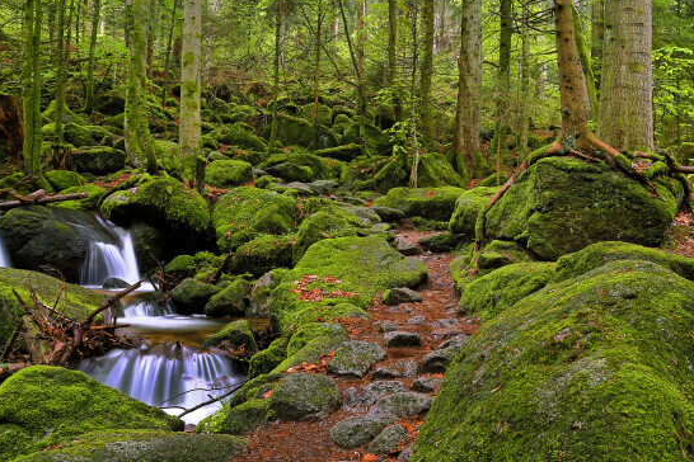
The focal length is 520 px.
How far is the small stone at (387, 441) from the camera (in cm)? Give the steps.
Edges: (374, 454), (402, 426)
Actual size ≈ 24.1 cm
Size in the image = √((402 − 374)² + (454 − 426)²) = 40 px
Depth = focal length × actual size / size in the image = 520 × 24.1 / 40 = 313.3 cm
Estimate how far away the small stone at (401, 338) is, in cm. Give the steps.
Edges: (385, 338), (421, 338)
Actual size ≈ 34.4 cm
Size in the image = 421 − 385 = 36 px
Depth = focal length × actual size / size in the image = 520 × 34.4 / 36 = 496.9 cm
